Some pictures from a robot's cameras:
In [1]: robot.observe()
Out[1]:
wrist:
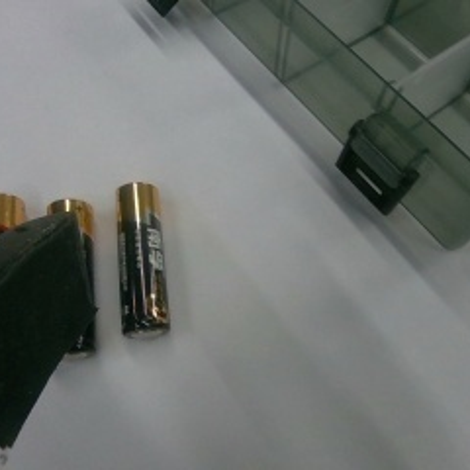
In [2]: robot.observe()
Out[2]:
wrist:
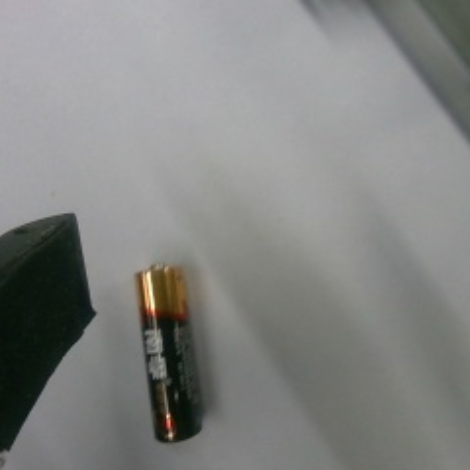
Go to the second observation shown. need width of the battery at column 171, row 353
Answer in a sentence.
The real-world width of the battery at column 171, row 353 is close to 0.5 in.
